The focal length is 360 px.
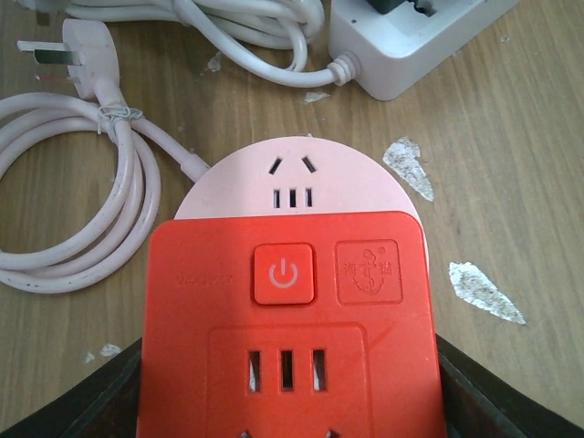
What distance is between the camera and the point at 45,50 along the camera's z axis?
6.80 inches

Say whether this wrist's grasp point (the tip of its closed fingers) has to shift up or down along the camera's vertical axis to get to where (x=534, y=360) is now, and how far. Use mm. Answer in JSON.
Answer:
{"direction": "down", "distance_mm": 23}

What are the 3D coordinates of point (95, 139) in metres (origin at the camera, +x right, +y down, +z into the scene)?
(-0.104, -0.045, 0.189)

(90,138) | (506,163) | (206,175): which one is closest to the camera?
(206,175)

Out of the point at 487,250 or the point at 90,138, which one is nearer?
the point at 487,250

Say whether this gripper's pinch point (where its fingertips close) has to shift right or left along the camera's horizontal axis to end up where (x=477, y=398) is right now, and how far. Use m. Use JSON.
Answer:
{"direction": "right", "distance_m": 0.031}

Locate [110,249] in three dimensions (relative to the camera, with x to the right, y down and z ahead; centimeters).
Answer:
(-8.4, 1.3, 16.7)

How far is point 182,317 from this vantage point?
0.072 m

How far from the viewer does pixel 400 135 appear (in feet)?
0.579

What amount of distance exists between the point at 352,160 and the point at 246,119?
0.069 m

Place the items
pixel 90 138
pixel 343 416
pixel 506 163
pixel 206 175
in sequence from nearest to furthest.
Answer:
1. pixel 343 416
2. pixel 206 175
3. pixel 506 163
4. pixel 90 138

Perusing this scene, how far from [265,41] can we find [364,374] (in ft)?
0.578

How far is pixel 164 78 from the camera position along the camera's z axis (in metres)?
0.196

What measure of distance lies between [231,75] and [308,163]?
8.3 cm

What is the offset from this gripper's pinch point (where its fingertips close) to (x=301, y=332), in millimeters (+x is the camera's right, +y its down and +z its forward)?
(1, -13, -26)

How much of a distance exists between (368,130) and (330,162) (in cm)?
4.7

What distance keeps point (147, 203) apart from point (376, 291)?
13.3 centimetres

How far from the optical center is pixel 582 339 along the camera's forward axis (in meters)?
0.147

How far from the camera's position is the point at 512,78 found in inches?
7.07

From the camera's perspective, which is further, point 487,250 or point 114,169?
point 114,169

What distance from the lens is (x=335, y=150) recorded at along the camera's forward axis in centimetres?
14.5

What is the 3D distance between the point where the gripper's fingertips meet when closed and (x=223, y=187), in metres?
0.074

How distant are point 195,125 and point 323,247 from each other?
13.8 cm

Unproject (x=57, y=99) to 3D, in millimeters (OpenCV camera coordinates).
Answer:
(-121, -64, 185)

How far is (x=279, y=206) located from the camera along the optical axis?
14.1 centimetres

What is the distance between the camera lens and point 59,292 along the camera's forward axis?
0.162m

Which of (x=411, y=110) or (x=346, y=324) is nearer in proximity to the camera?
(x=346, y=324)
